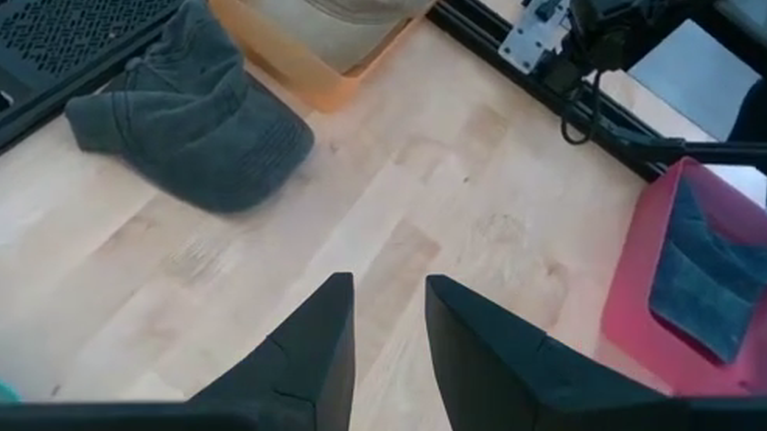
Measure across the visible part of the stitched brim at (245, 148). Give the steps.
Real size: about 13.7 cm
Endpoints: (170, 192), (299, 118)
Size in the image = sqrt((299 - 170)^2 + (192 - 118)^2) = 149 px
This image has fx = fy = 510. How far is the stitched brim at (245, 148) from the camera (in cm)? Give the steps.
Distance from the camera = focal length * real size / size in the image = 510 * 13.7 / 149 = 46.9 cm
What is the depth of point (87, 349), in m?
0.365
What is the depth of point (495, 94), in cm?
63.7
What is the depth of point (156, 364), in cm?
37.5
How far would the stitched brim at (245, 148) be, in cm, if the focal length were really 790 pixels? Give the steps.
Distance from the camera = focal length * real size / size in the image = 790 * 13.7 / 149 = 72.6 cm
